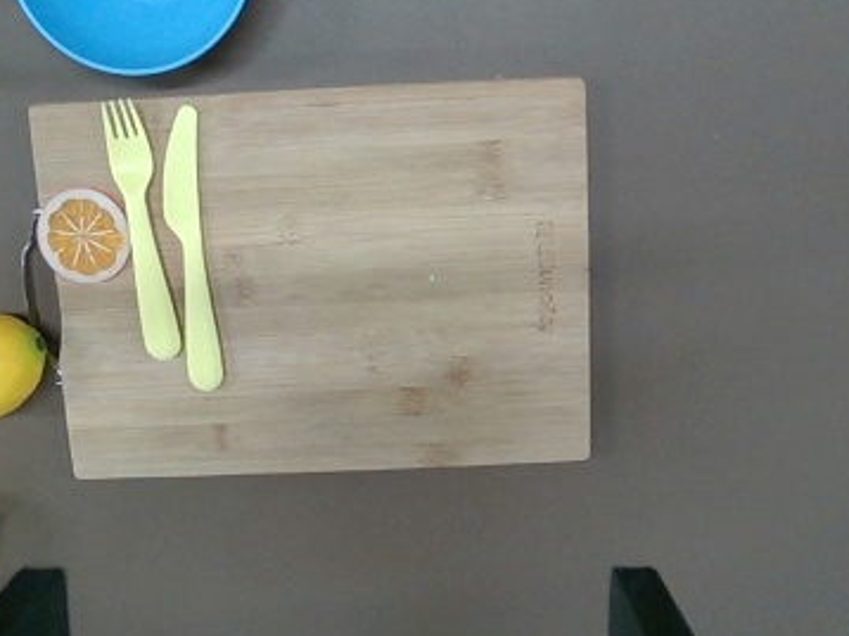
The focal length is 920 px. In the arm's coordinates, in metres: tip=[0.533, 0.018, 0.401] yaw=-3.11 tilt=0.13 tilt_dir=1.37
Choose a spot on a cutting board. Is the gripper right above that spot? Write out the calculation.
Cutting board: at (399, 229)
Going straight down, the gripper lands at: (401, 202)
Offset right in the picture ~ -0.002 m
Offset up in the picture ~ -0.016 m
Picture right, in the arm's axes = (cos(yaw), sin(yaw)) = (cos(-3.11), sin(-3.11)) = (-1.000, -0.032)
Picture up, in the arm's axes = (-sin(yaw), cos(yaw)) = (0.032, -1.000)
Move = offset right * picture right + offset up * picture up = -0.002 * (-1.000, -0.032) + (-0.016) * (0.032, -1.000) = (0.001, 0.016) m
Target = tip + move = (0.533, 0.018) + (0.001, 0.016) = (0.534, 0.034) m
Length of the move = sqrt(0.001**2 + 0.016**2) = 0.016 m
Lined up (within 0.02 m)? 0.016 < 0.02, so yes
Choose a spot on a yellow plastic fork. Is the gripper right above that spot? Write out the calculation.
Yellow plastic fork: at (131, 157)
Going straight down, the gripper lands at: (401, 202)
Offset right in the picture ~ -0.158 m
Offset up in the picture ~ 0.031 m
Picture right, in the arm's axes = (cos(yaw), sin(yaw)) = (cos(-3.11), sin(-3.11)) = (-1.000, -0.032)
Picture up, in the arm's axes = (-sin(yaw), cos(yaw)) = (0.032, -1.000)
Move = offset right * picture right + offset up * picture up = -0.158 * (-1.000, -0.032) + 0.031 * (0.032, -1.000) = (0.159, -0.026) m
Target = tip + move = (0.533, 0.018) + (0.159, -0.026) = (0.692, -0.008) m
Length of the move = sqrt(0.159**2 + (-0.026)**2) = 0.161 m
Lined up (within 0.02 m)? 0.161 >= 0.02, so no
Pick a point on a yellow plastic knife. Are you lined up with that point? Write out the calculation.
Yellow plastic knife: at (183, 188)
Going straight down, the gripper lands at: (401, 202)
Offset right in the picture ~ -0.129 m
Offset up in the picture ~ 0.012 m
Picture right, in the arm's axes = (cos(yaw), sin(yaw)) = (cos(-3.11), sin(-3.11)) = (-1.000, -0.032)
Picture up, in the arm's axes = (-sin(yaw), cos(yaw)) = (0.032, -1.000)
Move = offset right * picture right + offset up * picture up = -0.129 * (-1.000, -0.032) + 0.012 * (0.032, -1.000) = (0.129, -0.008) m
Target = tip + move = (0.533, 0.018) + (0.129, -0.008) = (0.662, 0.010) m
Length of the move = sqrt(0.129**2 + (-0.008)**2) = 0.129 m
Lined up (within 0.02 m)? 0.129 >= 0.02, so no
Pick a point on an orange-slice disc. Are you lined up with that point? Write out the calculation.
Orange-slice disc: at (84, 229)
Going straight down, the gripper lands at: (401, 202)
Offset right in the picture ~ -0.190 m
Offset up in the picture ~ -0.011 m
Picture right, in the arm's axes = (cos(yaw), sin(yaw)) = (cos(-3.11), sin(-3.11)) = (-1.000, -0.032)
Picture up, in the arm's axes = (-sin(yaw), cos(yaw)) = (0.032, -1.000)
Move = offset right * picture right + offset up * picture up = -0.190 * (-1.000, -0.032) + (-0.011) * (0.032, -1.000) = (0.190, 0.017) m
Target = tip + move = (0.533, 0.018) + (0.190, 0.017) = (0.723, 0.035) m
Length of the move = sqrt(0.190**2 + 0.017**2) = 0.191 m
Lined up (within 0.02 m)? 0.191 >= 0.02, so no
